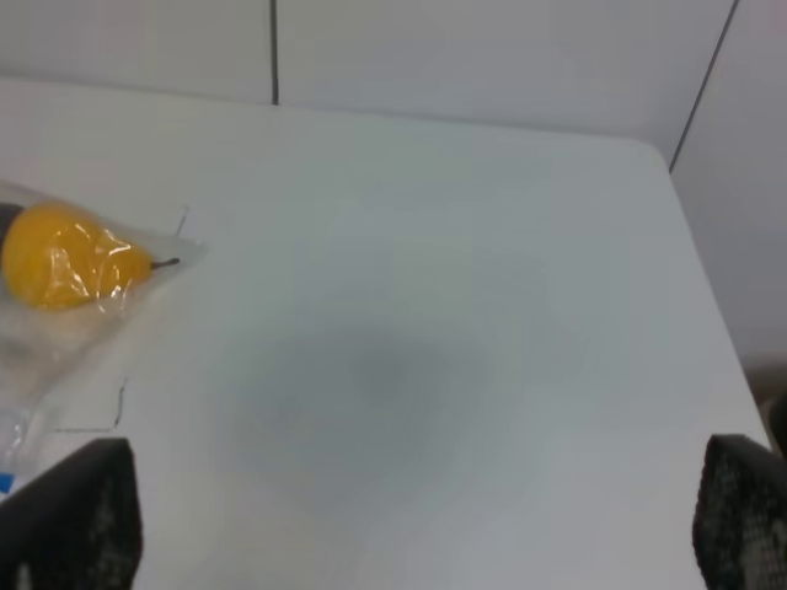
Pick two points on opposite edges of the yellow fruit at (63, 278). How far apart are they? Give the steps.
Physical size ≈ 6.6 cm
Endpoints: (46, 310), (96, 222)
Apparent size = √((96 − 46)² + (310 − 222)²) = 101 px
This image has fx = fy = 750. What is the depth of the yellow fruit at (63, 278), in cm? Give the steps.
Distance from the camera = focal length × physical size / apparent size = 750 × 6.6 / 101 = 49.0 cm
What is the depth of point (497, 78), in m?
0.714
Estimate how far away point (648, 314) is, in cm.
57.1
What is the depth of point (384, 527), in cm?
42.4
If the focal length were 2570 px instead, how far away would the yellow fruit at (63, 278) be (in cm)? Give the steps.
Distance from the camera = focal length × physical size / apparent size = 2570 × 6.6 / 101 = 167.9 cm
